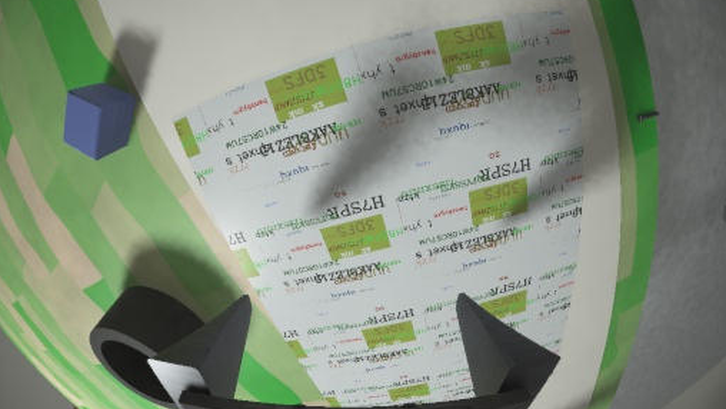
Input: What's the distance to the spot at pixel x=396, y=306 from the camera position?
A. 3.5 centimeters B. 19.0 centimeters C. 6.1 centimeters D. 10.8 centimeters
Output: B.
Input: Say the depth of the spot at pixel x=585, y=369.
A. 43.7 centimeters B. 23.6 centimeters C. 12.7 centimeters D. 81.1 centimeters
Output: B.
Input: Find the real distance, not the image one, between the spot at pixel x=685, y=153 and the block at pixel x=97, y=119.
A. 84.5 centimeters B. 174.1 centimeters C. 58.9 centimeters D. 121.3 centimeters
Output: B.
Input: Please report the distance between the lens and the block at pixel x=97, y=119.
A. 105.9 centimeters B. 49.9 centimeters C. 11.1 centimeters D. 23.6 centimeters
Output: C.
